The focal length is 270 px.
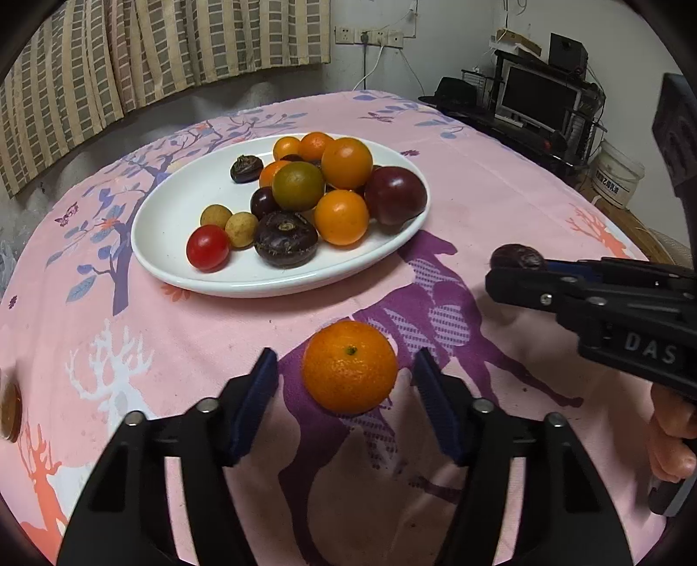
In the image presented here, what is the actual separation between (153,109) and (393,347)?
110.9 centimetres

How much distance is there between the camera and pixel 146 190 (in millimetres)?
277

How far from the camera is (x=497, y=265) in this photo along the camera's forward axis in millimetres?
126

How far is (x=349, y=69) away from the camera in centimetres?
86.7

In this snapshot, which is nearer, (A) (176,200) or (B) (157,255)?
(B) (157,255)

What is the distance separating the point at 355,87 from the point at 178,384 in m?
1.231

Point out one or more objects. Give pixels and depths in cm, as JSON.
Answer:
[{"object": "white plate", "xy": [174, 217], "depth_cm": 21.1}, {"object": "loose orange", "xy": [349, 366], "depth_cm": 10.7}]

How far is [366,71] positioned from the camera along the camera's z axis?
896mm

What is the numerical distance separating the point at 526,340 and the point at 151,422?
7.90 inches

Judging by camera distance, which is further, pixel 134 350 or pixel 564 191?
pixel 564 191

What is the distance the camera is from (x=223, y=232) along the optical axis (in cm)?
16.5

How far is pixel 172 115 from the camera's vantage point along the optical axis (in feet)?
2.260

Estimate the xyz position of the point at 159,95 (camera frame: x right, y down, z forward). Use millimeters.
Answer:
(-613, -633, 549)

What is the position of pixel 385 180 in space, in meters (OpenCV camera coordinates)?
(0.026, -0.067, 0.160)

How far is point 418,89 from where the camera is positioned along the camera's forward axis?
103.1 centimetres

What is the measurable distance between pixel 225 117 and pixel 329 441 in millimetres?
603

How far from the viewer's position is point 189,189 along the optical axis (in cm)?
23.6

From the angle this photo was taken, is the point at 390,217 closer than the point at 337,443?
No
